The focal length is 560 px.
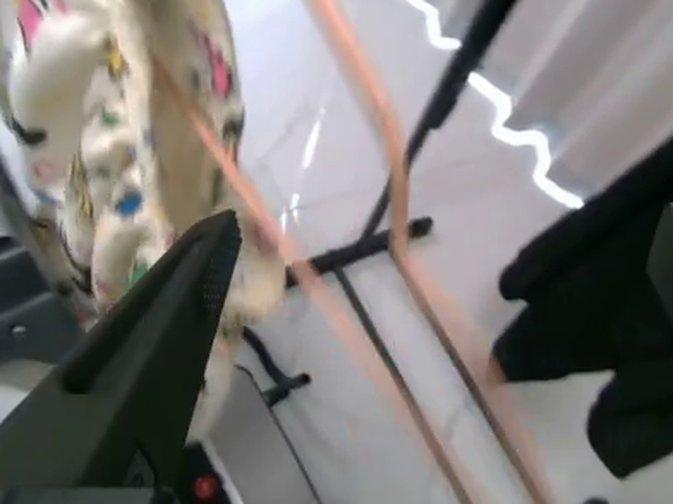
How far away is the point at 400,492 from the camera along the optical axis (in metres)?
1.093

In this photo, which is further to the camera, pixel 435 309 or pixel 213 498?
pixel 435 309

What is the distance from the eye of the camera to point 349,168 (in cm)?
139.7

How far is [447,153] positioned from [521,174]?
218 mm

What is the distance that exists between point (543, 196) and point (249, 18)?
0.940m

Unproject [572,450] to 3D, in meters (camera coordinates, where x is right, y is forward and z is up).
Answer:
(0.529, 1.189, -0.444)

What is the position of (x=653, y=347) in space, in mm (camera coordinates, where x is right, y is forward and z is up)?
(303, 497, -92)

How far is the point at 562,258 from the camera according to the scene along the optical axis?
2.501ft

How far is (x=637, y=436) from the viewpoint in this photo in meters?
0.454

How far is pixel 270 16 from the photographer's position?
1546 mm

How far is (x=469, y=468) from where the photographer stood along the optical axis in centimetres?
114.4

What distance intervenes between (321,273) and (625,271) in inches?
29.51

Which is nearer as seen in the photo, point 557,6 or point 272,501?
point 272,501

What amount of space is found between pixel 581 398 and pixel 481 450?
28.2cm

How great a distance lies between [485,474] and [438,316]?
0.352 metres

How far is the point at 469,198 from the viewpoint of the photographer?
1.425 m

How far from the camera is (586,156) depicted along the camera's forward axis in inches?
54.56

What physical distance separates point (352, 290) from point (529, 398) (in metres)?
0.474

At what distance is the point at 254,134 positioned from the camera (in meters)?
1.385

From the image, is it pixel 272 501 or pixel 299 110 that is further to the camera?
pixel 299 110

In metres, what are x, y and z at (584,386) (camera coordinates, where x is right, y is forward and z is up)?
(0.585, 1.247, -0.318)
